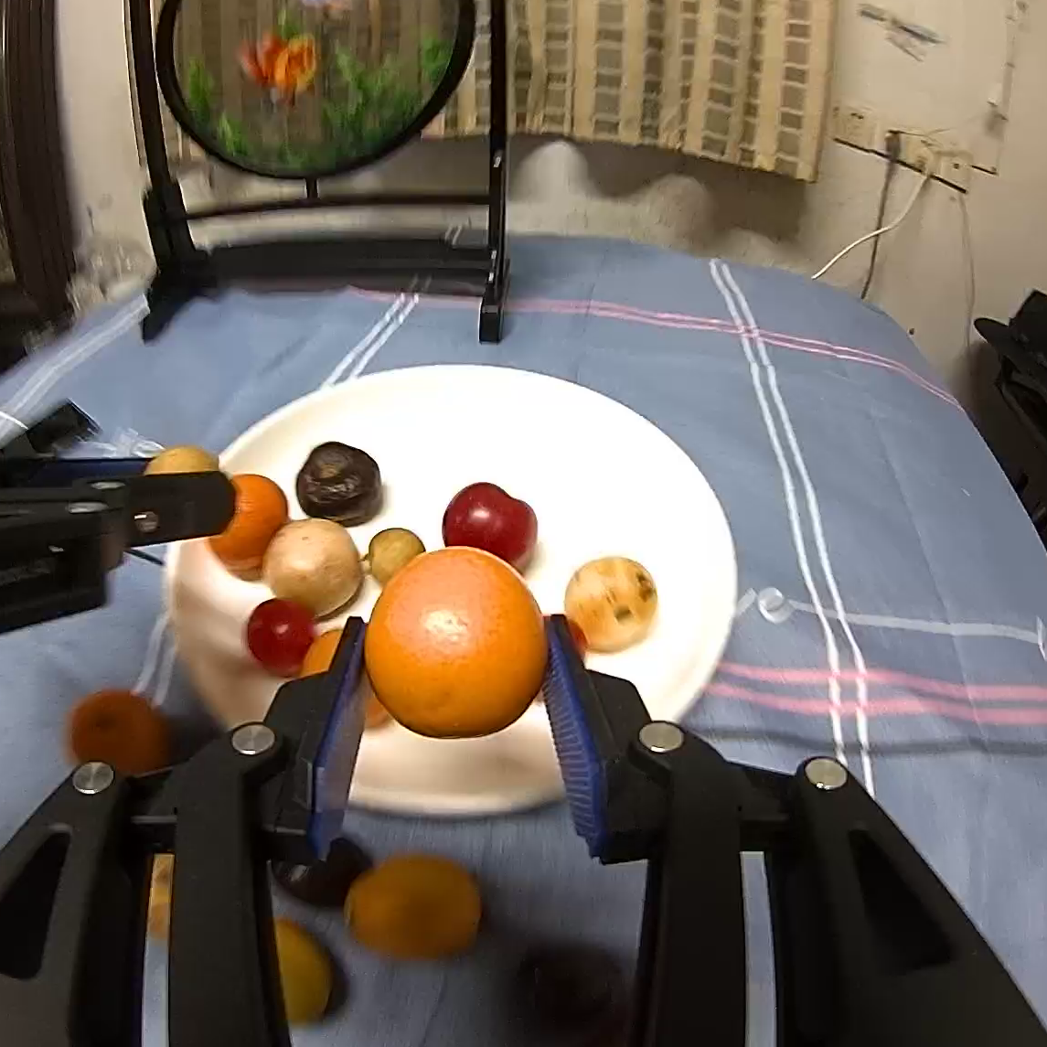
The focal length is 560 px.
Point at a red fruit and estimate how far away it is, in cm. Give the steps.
Position in the image: (485, 518)
Edges: (447, 507), (536, 537)
Apparent size = sqrt((536 - 447)**2 + (537 - 507)**2) = 94 px
Real size ~ 4.0 cm
Distance from the camera = focal length * real size / apparent size = 560 * 4.0 / 94 = 23.8 cm
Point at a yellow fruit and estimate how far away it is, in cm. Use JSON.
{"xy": [413, 906], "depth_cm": 12.8}
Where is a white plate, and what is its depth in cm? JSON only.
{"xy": [606, 485], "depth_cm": 29.0}
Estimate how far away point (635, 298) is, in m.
0.472
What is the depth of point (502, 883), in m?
0.156
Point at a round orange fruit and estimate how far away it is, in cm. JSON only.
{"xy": [454, 634], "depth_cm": 9.8}
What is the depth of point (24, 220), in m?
1.039
